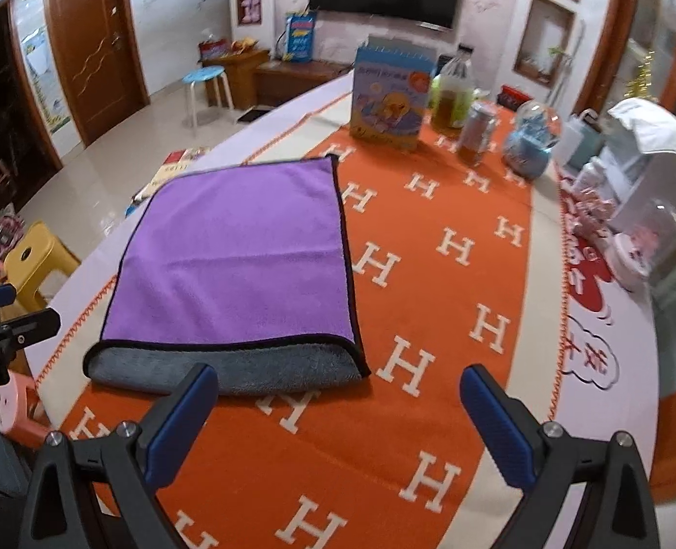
From the camera's point of view, is the spot at <86, 234> or the spot at <533, 155> farther away?

spot at <86, 234>

Do you think the spot at <585, 220> or the spot at <460, 439> is closer to the camera?

spot at <460, 439>

What is the distance between the camera and the spot at <488, 194> in mm?

432

For the spot at <160, 352> and the spot at <452, 265>, which is farther from the camera?

spot at <452, 265>

